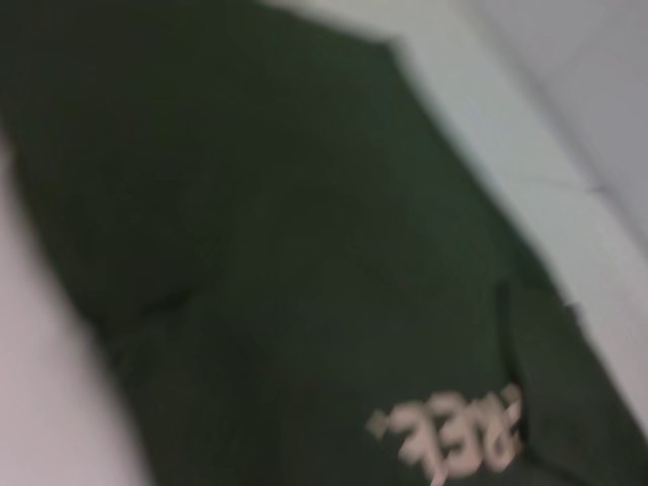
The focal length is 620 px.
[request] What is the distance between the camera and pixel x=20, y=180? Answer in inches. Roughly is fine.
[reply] Approx. 13 in
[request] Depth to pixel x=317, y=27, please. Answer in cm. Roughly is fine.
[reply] Approx. 68 cm
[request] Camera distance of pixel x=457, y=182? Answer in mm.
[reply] Approx. 655 mm
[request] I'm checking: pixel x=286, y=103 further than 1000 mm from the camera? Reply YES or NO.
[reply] NO
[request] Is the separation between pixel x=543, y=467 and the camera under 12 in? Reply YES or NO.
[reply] NO
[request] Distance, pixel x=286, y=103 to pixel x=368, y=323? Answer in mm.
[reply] Approx. 222 mm
